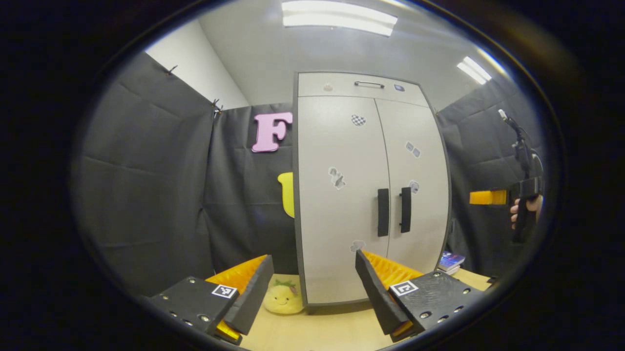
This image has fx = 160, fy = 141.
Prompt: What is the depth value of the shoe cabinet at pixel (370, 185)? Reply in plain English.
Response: From the viewpoint of this photo, the shoe cabinet at pixel (370, 185) is 41.9cm away.

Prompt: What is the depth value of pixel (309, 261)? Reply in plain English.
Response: From the viewpoint of this photo, pixel (309, 261) is 39.3cm away.

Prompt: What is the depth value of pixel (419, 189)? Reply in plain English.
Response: From the viewpoint of this photo, pixel (419, 189) is 41.4cm away.

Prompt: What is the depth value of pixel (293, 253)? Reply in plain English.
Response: From the viewpoint of this photo, pixel (293, 253) is 84.9cm away.

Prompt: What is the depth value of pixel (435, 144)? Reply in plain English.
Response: From the viewpoint of this photo, pixel (435, 144) is 43.4cm away.

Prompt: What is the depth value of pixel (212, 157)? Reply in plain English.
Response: From the viewpoint of this photo, pixel (212, 157) is 85.6cm away.

